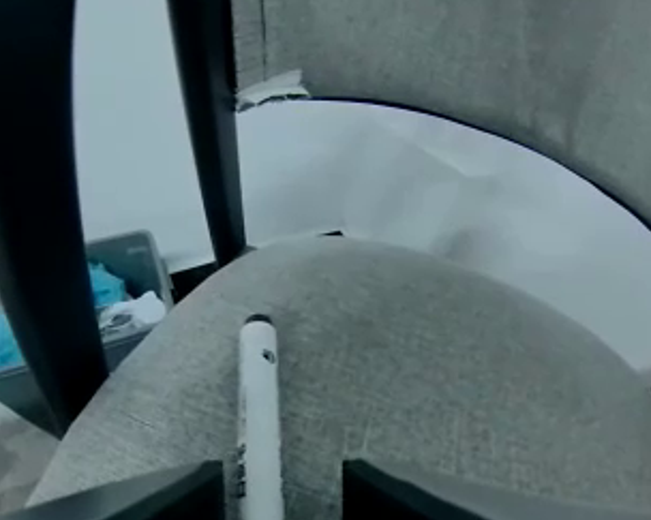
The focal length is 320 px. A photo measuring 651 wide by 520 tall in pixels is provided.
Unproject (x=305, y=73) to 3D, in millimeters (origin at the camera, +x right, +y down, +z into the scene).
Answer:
(-11, -125, 205)

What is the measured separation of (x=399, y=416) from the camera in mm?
138

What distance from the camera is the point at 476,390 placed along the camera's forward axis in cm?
16.1

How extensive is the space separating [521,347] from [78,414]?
27.1 cm

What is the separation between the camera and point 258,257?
0.708 feet

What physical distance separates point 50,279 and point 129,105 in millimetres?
384

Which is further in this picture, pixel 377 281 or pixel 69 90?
pixel 377 281

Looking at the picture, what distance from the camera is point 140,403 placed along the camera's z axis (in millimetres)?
115

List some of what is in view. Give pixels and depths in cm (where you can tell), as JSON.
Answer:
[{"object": "curved grey backrest", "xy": [525, 24]}, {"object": "white-and-black marker", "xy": [255, 452], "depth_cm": 9.9}, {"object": "grey chair seat", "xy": [502, 386], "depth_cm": 16.9}]

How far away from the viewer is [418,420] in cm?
13.8

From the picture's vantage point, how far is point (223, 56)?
0.502ft

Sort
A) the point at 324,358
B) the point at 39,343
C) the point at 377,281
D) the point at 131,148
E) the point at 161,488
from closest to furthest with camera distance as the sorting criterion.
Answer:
the point at 161,488
the point at 39,343
the point at 324,358
the point at 377,281
the point at 131,148

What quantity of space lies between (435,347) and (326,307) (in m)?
0.068

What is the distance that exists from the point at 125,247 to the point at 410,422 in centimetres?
41.5

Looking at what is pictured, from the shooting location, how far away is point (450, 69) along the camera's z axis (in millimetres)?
249

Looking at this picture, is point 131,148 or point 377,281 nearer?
point 377,281

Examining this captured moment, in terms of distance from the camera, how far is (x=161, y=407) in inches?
4.54

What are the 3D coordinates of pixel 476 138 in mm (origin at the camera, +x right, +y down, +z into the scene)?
(294, -241, 603)
